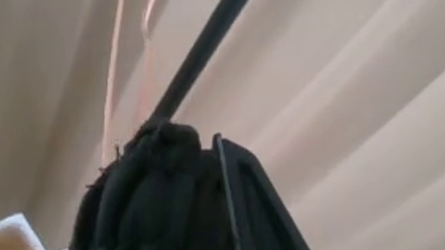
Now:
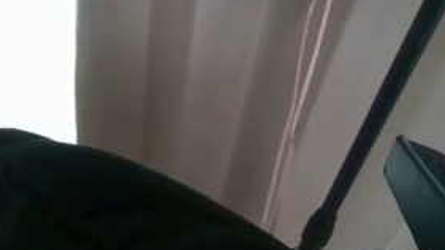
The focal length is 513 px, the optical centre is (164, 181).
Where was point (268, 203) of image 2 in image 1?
[108, 111]
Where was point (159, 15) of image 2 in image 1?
out of view
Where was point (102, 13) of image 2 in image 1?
out of view
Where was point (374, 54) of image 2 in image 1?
out of view
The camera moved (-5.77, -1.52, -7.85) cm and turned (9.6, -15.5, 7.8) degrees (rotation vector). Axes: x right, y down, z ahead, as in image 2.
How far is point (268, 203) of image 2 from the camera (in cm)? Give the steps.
Match in image 1: (108, 111)
Lens distortion: small
With the camera's turn undone = (108, 111) rotated by (-9.6, 15.5, -7.8) degrees = (244, 196)
Disparity in x = 244 - 268 = -24 px
Pixels from centre = 244 - 164 = 80 px
Depth = (focal length × move right - pixels from centre × move ahead) / disparity = (513 × (-5.77) - 80 × (-7.85)) / (-24) = (-2960.01 - (-628)) / (-24) = -2332.01 / (-24) = 97.2 cm
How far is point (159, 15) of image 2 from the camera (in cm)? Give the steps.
Match in image 1: out of view, so can't triangulate
Estimated depth ≈ 82.7 cm
